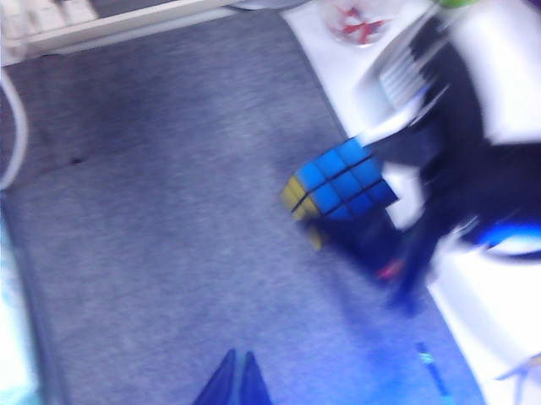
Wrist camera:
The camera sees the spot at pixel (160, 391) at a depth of 26.3 cm.
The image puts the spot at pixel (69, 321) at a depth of 26.8 cm.
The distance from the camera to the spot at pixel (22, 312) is 25.9 cm.
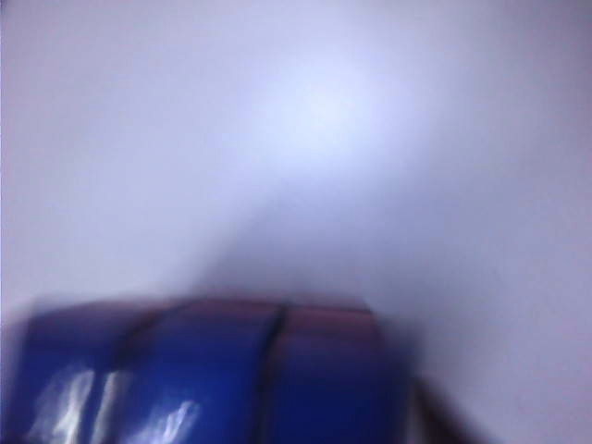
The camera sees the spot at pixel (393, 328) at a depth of 10.7 cm.
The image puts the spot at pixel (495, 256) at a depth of 10.5 cm.
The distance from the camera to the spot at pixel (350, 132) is 10.8 cm.
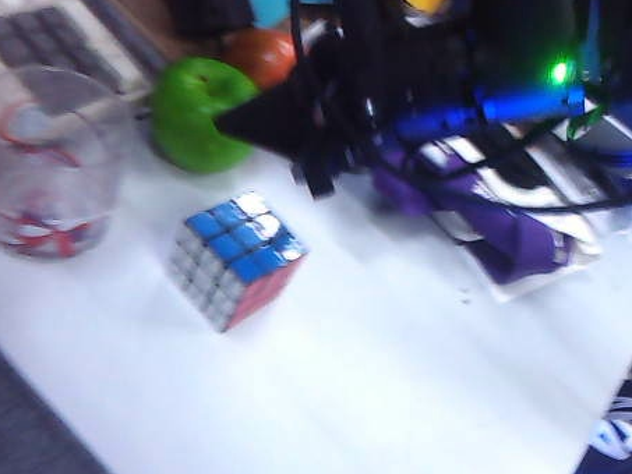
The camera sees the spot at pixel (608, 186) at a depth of 66.6 cm.
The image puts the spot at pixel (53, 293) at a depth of 39.3 cm.
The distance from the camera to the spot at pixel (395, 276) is 51.1 cm.
